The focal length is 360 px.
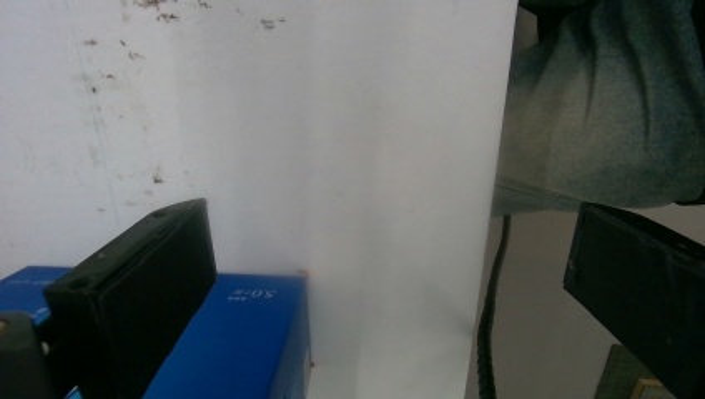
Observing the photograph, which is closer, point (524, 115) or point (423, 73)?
point (423, 73)

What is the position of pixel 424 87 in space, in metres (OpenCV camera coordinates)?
(0.049, -0.076, 0.244)

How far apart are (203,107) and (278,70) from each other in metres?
0.061

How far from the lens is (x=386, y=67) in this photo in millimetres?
241

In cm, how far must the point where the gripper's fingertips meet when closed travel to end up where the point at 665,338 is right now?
7.0

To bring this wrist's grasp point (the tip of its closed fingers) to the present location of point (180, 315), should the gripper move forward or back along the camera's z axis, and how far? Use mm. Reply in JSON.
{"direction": "back", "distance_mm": 34}

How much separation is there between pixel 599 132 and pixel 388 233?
22.9 cm

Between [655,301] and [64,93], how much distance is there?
34.0cm

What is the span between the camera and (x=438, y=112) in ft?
0.815

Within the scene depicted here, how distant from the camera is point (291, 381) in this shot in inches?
9.57

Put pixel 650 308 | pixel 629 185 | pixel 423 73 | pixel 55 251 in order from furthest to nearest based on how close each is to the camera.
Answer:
1. pixel 629 185
2. pixel 55 251
3. pixel 423 73
4. pixel 650 308

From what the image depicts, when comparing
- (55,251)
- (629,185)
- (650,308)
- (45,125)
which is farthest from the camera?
(629,185)

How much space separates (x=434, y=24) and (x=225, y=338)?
24.1 cm

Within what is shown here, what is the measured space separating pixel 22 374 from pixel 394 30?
239 millimetres

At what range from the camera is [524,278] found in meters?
1.008

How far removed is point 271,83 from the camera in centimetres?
24.8

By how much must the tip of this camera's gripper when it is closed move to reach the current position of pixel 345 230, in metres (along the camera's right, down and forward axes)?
(-0.016, 0.016, 0.167)

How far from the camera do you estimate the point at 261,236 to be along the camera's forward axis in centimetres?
28.6

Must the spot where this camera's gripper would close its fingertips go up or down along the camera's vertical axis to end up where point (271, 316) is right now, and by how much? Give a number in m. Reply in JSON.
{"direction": "down", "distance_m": 0.073}

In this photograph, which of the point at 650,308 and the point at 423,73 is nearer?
the point at 650,308

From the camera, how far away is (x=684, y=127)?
1.054 feet

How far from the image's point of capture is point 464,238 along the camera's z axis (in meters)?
0.277

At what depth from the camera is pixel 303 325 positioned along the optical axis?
28.2 cm

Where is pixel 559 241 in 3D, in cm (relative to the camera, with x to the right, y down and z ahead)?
(55.8, 11.4, 97.1)

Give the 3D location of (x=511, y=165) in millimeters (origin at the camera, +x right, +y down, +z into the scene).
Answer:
(158, -34, 360)

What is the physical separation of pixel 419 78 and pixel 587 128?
20.1 centimetres

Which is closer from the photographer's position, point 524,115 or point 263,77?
point 263,77
